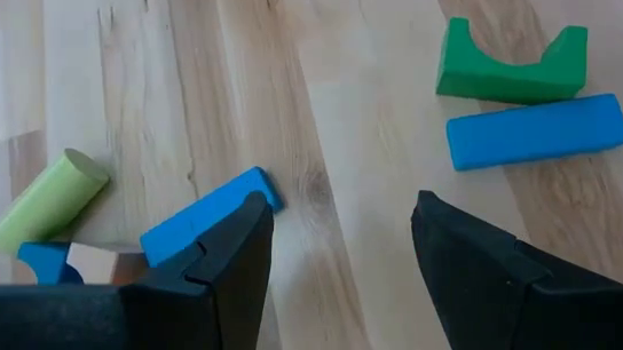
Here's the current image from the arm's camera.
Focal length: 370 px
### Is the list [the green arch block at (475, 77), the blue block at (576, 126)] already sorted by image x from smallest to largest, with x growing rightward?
yes

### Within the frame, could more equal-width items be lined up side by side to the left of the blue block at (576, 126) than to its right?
yes

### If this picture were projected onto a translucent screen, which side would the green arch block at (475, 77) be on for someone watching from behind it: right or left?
left

